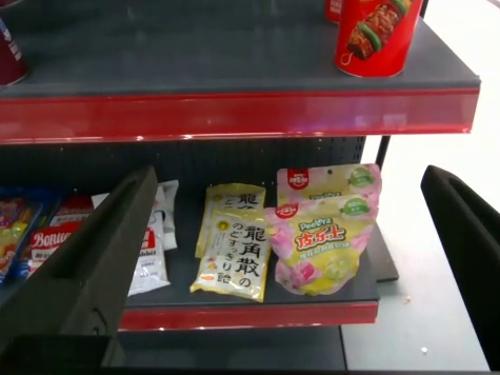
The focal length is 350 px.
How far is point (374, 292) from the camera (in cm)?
63.2
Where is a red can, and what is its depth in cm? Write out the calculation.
Position in the image: (378, 22)
Opposite edges: (339, 31), (410, 41)
Apparent span = sqrt((410 - 339)**2 + (41 - 31)**2) = 72 px
Actual span ~ 5.9 cm
Distance = focal length * actual span / apparent span = 350 * 5.9 / 72 = 28.7 cm
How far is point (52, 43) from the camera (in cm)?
38.9
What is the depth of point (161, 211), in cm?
70.0
